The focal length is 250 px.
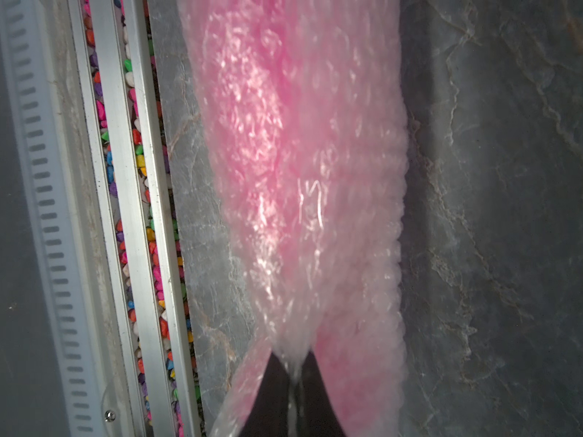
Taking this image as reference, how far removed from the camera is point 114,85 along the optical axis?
0.19 meters

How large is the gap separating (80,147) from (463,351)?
316 mm

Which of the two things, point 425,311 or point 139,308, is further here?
point 139,308

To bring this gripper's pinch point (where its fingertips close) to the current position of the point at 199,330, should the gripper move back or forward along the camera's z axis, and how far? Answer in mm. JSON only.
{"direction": "forward", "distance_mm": 97}

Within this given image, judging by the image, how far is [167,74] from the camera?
0.18 m

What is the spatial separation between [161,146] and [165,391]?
19.2 cm

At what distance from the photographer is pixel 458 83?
0.14 metres

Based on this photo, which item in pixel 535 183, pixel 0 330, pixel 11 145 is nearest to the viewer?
pixel 535 183

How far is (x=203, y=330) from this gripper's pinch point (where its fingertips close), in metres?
0.12

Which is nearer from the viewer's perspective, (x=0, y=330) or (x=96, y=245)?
(x=96, y=245)

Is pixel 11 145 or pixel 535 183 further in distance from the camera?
pixel 11 145

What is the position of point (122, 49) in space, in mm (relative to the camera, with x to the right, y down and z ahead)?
(-131, -123, 185)

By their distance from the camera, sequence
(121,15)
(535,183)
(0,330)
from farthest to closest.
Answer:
(0,330) → (121,15) → (535,183)

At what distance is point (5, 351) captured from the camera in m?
0.23

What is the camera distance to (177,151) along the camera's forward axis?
0.593 feet

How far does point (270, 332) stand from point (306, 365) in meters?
0.02

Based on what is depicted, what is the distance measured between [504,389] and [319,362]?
0.16 metres

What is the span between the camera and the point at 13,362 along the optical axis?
0.23 metres

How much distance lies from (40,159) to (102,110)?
71 millimetres

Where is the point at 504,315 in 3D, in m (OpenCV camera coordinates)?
(0.131, 0.056, 0.155)

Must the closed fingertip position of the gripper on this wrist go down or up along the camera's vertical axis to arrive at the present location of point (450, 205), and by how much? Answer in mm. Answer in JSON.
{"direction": "up", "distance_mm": 56}

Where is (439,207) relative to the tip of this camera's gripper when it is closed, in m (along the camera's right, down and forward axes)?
(0.093, -0.055, 0.058)

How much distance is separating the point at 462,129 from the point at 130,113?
23.5 centimetres

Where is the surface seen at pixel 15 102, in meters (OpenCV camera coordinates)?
(-0.235, -0.092, 0.202)

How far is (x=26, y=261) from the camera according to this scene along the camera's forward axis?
219 millimetres

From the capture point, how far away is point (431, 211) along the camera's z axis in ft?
0.51

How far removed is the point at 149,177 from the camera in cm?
19.1
